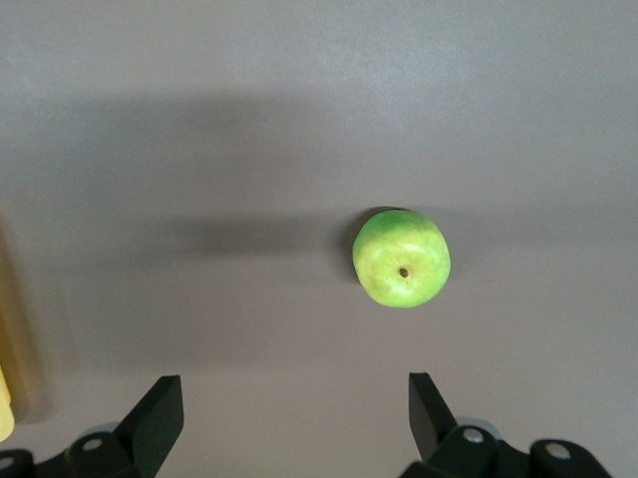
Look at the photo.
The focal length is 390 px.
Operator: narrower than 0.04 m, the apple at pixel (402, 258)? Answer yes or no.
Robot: no
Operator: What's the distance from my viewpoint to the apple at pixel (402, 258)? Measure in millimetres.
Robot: 302
